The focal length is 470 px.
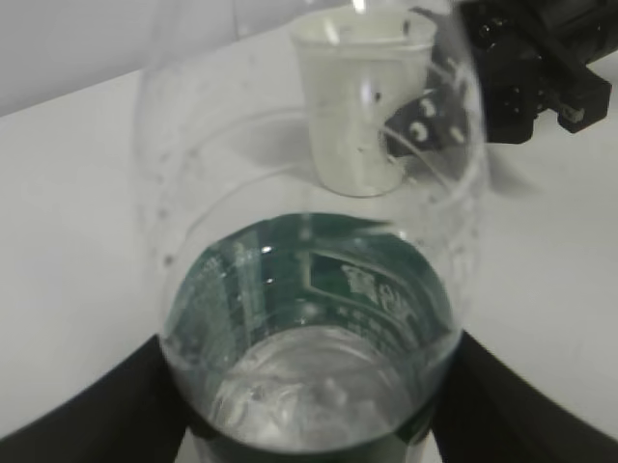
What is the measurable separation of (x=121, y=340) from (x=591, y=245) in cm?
23.1

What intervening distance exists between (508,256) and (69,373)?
0.20 metres

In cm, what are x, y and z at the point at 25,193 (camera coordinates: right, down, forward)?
(-16.9, -1.3, 28.5)

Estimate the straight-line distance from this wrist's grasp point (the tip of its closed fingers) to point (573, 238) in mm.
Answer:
192

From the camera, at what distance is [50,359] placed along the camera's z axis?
18.4cm

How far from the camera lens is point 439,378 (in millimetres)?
110

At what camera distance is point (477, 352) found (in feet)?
0.33

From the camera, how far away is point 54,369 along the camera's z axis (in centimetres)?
18.0

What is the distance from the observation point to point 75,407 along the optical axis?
7.8 centimetres

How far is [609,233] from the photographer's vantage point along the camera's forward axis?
255mm

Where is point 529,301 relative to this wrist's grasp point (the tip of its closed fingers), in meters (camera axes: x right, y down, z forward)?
(0.096, 0.006, 0.092)

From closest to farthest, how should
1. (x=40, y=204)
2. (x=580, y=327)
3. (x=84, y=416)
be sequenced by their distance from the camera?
(x=84, y=416) → (x=580, y=327) → (x=40, y=204)

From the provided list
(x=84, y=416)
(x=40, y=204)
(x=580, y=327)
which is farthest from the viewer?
(x=40, y=204)

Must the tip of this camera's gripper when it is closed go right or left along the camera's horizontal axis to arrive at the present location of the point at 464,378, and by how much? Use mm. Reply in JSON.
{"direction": "right", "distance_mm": 29}

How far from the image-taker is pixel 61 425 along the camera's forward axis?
73 mm

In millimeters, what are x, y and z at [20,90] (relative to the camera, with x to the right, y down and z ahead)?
(-236, -103, 392)

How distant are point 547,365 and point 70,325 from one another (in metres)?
0.19

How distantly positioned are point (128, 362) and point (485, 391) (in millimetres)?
67

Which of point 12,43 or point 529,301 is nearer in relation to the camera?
point 529,301

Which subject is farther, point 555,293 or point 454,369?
point 555,293

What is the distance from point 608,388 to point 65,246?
24.7cm

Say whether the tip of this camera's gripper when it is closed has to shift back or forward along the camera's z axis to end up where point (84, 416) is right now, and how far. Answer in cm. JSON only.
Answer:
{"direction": "back", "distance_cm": 4.5}

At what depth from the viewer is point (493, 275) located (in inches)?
9.01

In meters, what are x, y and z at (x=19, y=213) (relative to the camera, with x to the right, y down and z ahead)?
(-0.162, -0.001, 0.269)

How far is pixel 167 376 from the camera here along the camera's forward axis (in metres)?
0.10

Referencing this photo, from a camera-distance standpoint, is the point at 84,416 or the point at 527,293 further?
the point at 527,293
